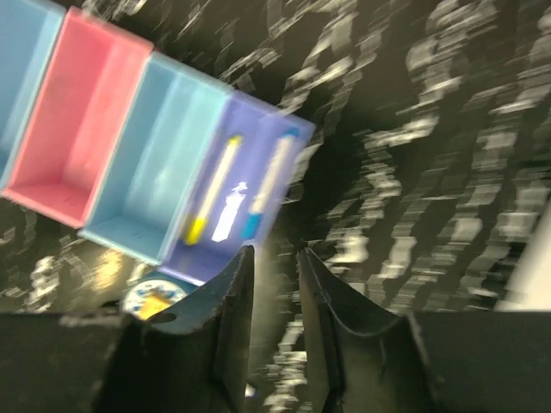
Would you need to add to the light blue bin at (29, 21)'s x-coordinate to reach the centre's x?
Yes
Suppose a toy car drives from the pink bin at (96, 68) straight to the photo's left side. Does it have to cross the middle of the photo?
No
